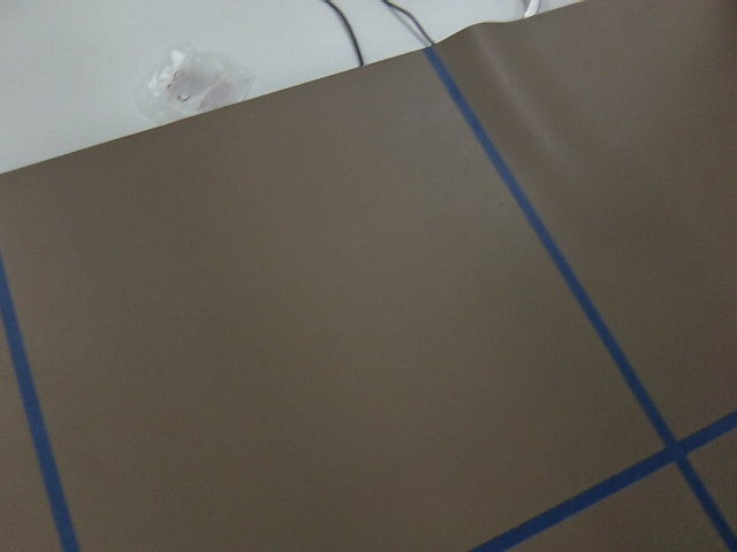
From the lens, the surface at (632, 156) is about 48 cm away.
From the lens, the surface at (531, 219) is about 44 cm away.
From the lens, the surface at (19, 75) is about 46 cm away.
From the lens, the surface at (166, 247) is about 41 cm away.
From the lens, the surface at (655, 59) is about 52 cm away.
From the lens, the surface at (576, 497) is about 37 cm away.
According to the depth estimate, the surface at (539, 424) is 39 cm from the camera.
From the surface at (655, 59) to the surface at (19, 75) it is 58 cm.
